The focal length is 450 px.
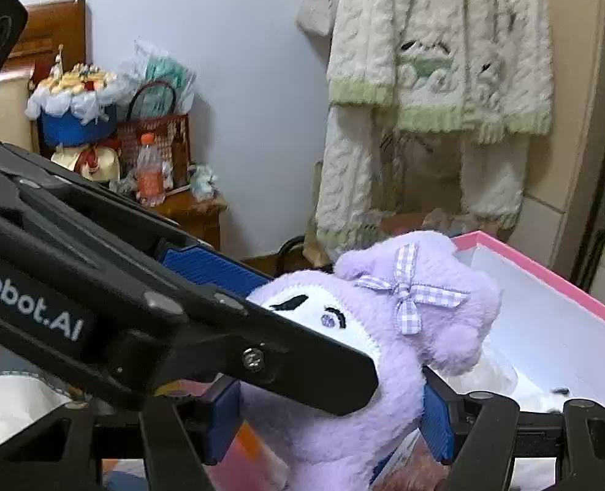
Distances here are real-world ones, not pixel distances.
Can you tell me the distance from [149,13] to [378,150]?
0.774 metres

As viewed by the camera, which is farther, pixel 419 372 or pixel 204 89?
pixel 204 89

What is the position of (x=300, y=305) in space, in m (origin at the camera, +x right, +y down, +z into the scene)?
(-0.001, 0.019, 0.148)

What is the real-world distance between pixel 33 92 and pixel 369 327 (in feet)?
3.968

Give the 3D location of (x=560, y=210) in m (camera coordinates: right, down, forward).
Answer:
(0.677, -0.101, 1.073)

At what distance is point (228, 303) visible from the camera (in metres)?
0.100

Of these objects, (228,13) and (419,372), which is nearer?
(419,372)

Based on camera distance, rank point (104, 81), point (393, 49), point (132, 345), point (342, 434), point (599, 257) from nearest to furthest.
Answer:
point (132, 345) → point (342, 434) → point (393, 49) → point (599, 257) → point (104, 81)

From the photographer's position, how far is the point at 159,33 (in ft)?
3.907

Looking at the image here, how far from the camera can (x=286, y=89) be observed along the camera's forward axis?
4.745 ft

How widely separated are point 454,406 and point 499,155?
1134 mm

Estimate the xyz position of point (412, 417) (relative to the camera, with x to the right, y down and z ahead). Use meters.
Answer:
(0.033, 0.051, 0.127)

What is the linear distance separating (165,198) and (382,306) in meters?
1.038

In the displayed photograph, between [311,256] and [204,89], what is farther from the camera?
[311,256]

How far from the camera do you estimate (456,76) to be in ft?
2.851

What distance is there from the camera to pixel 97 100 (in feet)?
3.281

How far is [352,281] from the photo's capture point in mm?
154

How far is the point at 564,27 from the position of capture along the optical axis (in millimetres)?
912

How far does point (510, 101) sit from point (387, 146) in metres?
0.580

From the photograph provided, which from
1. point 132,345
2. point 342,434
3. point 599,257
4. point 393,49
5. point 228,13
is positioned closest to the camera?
point 132,345

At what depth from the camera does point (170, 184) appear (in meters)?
1.127

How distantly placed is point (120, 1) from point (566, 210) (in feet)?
4.417

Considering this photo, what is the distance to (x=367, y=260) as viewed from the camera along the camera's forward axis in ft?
0.512
